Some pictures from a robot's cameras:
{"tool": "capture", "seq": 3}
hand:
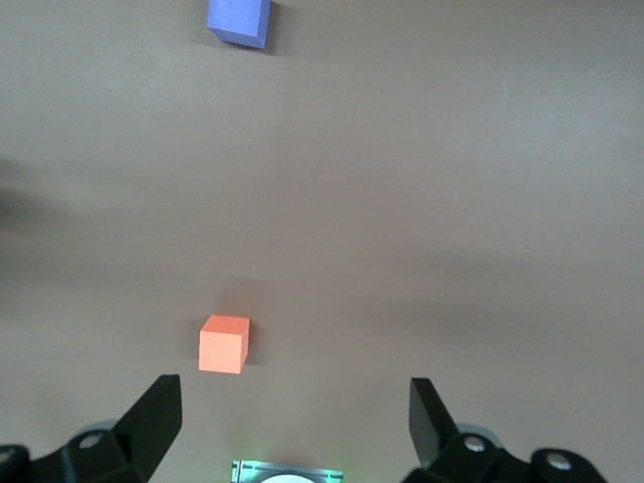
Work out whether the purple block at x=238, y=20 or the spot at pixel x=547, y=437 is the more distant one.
The spot at pixel x=547, y=437.
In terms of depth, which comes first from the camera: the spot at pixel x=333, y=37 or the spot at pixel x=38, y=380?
The spot at pixel x=333, y=37.
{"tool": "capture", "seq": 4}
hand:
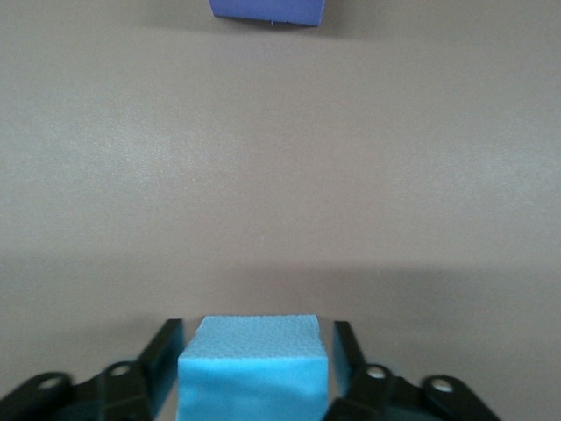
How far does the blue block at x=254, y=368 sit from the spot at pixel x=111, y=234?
11.1 centimetres.
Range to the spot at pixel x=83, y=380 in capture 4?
18.1 centimetres.
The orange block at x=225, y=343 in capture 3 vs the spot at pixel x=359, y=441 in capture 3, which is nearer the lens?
The orange block at x=225, y=343 in capture 3.
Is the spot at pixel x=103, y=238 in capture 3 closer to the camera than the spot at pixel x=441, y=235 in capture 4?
No.
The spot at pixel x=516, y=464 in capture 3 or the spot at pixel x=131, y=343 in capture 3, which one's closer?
The spot at pixel x=516, y=464 in capture 3.
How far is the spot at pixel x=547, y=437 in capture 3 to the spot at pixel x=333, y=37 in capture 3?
73.8 centimetres.
